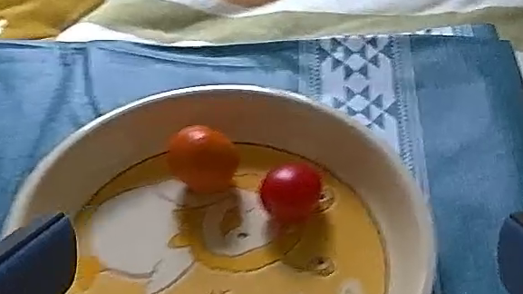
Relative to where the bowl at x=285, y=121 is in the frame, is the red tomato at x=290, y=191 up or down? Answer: down
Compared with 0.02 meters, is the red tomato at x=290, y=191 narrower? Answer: no
